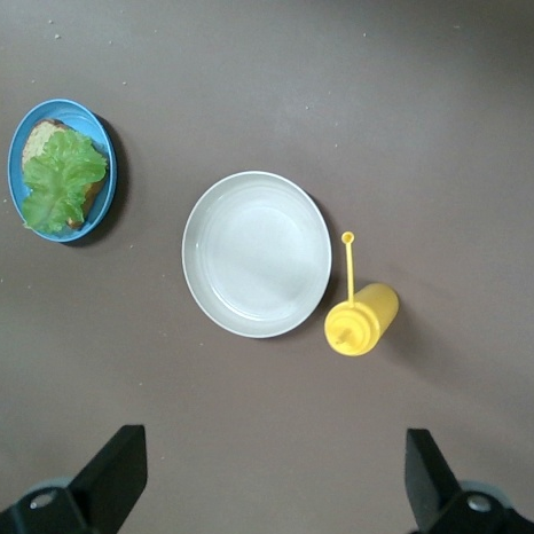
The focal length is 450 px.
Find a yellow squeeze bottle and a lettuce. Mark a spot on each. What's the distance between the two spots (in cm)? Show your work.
Yellow squeeze bottle: pixel (355, 323), depth ≈ 36.4 cm
Lettuce: pixel (57, 177), depth ≈ 60.7 cm
Offset in the image plane ≈ 42.3 cm
Depth offset = 60.7 - 36.4 = 24.3 cm
Distance = √(offset in the image plane² + depth offset²) = √(42.3² + 24.3²) = 48.8 cm
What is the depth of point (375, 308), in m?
0.404
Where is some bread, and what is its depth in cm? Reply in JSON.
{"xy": [45, 128], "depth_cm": 62.5}
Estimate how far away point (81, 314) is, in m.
0.664
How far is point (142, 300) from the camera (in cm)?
62.3
